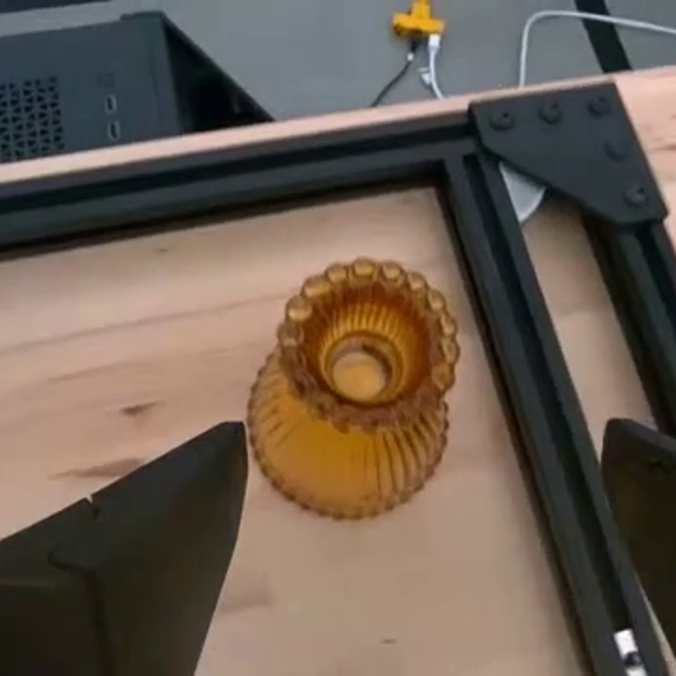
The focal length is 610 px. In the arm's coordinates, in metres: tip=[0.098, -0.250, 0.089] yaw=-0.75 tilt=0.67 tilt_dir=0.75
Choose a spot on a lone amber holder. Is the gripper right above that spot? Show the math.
Lone amber holder: at (350, 391)
Going straight down, the gripper lands at: (393, 481)
Offset right in the picture ≈ -0.014 m
Offset up in the picture ≈ 0.015 m
Picture right, in the arm's axes = (cos(yaw), sin(yaw)) = (cos(-0.75), sin(-0.75)) = (0.732, -0.682)
Picture up, in the arm's axes = (-sin(yaw), cos(yaw)) = (0.682, 0.732)
Move = offset right × picture right + offset up × picture up = -0.014 × (0.732, -0.682) + 0.015 × (0.682, 0.732) = (0.000, 0.021) m
Goal = tip + move = (0.098, -0.250) + (0.000, 0.021) = (0.098, -0.229) m
Length of the move = √(0.000² + 0.021²) = 0.021 m
Lined up (within 0.02 m)? 0.021 ≥ 0.02, so no
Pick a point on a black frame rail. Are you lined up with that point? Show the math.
Black frame rail: at (528, 402)
Going straight down, the gripper lands at: (393, 481)
Offset right in the picture ≈ 0.045 m
Offset up in the picture ≈ 0.026 m
Picture right, in the arm's axes = (cos(yaw), sin(yaw)) = (cos(-0.75), sin(-0.75)) = (0.732, -0.682)
Picture up, in the arm's axes = (-sin(yaw), cos(yaw)) = (0.682, 0.732)
Move = offset right × picture right + offset up × picture up = 0.045 × (0.732, -0.682) + 0.026 × (0.682, 0.732) = (0.051, -0.012) m
Goal = tip + move = (0.098, -0.250) + (0.051, -0.012) = (0.149, -0.262) m
Length of the move = √(0.051² + (-0.012)²) = 0.052 m
Lined up (within 0.02 m)? 0.052 ≥ 0.02, so no
